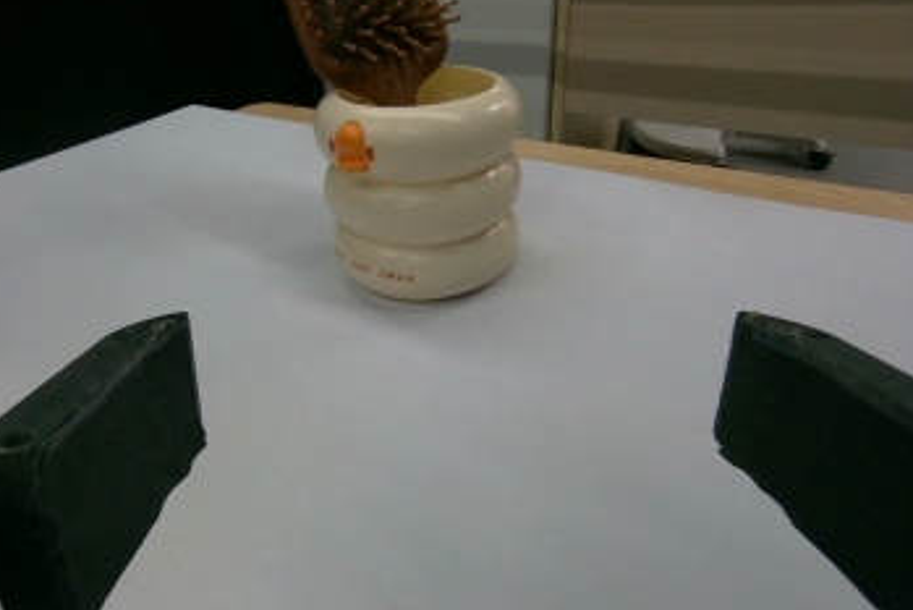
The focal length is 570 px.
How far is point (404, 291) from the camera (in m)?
0.288
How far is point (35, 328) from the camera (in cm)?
30.3
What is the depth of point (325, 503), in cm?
20.1
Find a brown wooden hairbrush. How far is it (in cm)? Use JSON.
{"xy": [372, 27], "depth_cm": 27.0}
